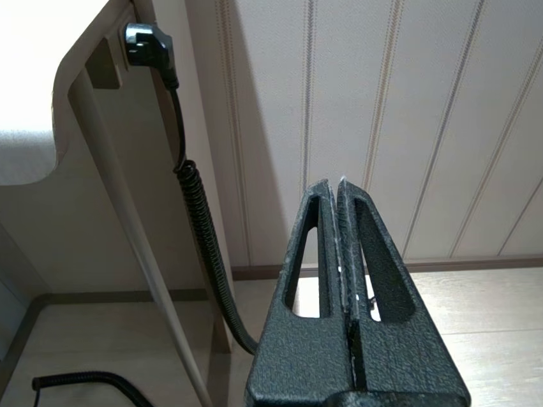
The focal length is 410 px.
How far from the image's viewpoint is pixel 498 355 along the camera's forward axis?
3.341ft

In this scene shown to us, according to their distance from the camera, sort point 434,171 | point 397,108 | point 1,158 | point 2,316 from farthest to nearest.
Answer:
1. point 2,316
2. point 434,171
3. point 397,108
4. point 1,158

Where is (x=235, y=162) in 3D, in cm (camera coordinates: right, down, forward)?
(-7.0, -8.3, 84.5)

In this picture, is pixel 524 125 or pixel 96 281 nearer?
pixel 524 125

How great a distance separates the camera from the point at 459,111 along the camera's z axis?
73.9 cm

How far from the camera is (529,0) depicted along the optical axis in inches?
22.88

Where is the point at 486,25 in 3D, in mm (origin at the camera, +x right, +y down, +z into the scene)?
(334, -276, 611)

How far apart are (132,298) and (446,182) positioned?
93.5 centimetres

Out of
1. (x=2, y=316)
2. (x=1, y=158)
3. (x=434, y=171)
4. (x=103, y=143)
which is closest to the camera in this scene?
(x=1, y=158)

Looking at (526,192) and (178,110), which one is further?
(526,192)

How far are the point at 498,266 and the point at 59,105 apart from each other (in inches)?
47.68

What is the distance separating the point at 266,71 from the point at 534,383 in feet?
3.23

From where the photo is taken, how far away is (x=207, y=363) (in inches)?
43.54

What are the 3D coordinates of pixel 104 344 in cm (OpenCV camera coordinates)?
(-45.6, 39.0, 116.0)

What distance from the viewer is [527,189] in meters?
0.91

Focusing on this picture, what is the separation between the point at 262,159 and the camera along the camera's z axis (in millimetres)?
838

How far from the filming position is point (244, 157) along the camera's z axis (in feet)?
2.74

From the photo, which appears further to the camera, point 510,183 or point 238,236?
point 238,236

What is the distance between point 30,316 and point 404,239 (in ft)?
3.56

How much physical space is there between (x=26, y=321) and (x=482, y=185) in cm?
127.9

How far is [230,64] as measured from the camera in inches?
26.51

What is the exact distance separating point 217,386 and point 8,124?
3.105 feet

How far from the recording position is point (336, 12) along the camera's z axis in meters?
0.60
